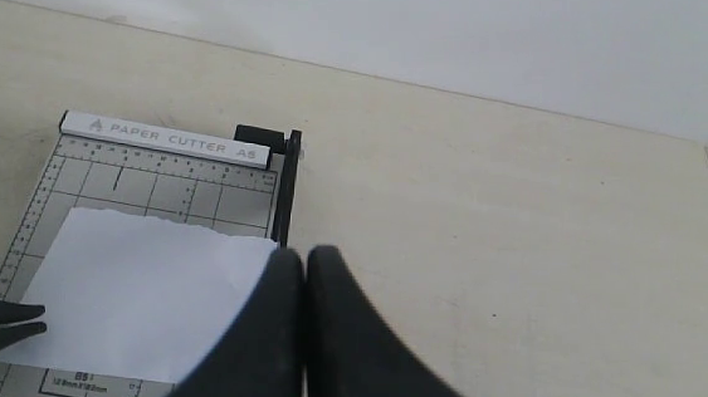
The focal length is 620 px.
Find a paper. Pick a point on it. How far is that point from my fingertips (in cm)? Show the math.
Where the fingertips would meet: at (302, 293), depth ≈ 12.1 cm
Paper: at (141, 293), depth ≈ 42.3 cm
Forward = object depth - fingertip depth = 42.3 - 12.1 = 30.2 cm
Right of the fingertips ≈ -10.9 cm
Down from the fingertips ≈ 8.5 cm
Straight-line distance = √(forward² + right² + down²) = √(30.2² + (-10.9)² + 8.5²) = 33.2 cm
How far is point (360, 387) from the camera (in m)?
0.072
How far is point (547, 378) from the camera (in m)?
0.459
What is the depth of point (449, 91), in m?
0.614
